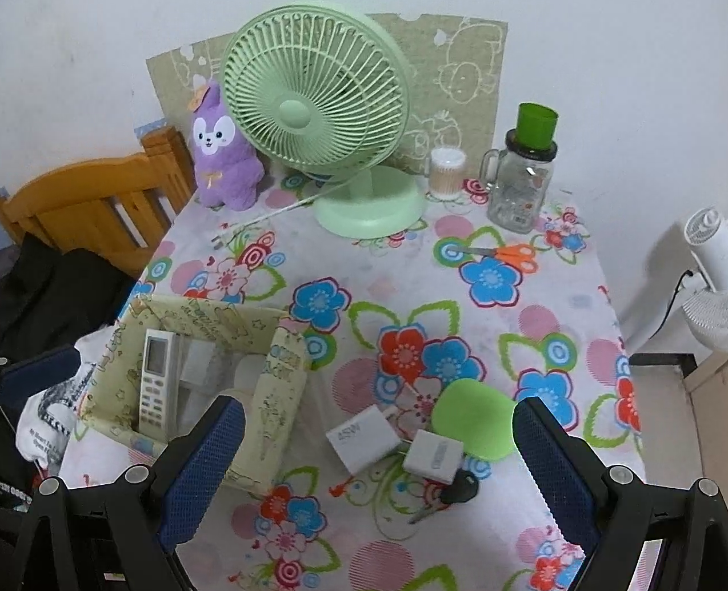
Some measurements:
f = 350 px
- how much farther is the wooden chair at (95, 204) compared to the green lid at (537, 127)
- 12.6 inches
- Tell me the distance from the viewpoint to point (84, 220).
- 28.1 inches
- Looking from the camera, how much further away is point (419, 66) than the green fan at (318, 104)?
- 5.5 inches
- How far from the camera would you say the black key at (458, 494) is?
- 10.8 inches
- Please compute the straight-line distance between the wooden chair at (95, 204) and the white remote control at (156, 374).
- 25.9 inches
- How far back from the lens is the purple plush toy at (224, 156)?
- 19.4 inches
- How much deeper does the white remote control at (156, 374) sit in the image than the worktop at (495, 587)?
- 4.0 inches
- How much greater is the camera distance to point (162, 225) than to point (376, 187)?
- 7.6 inches
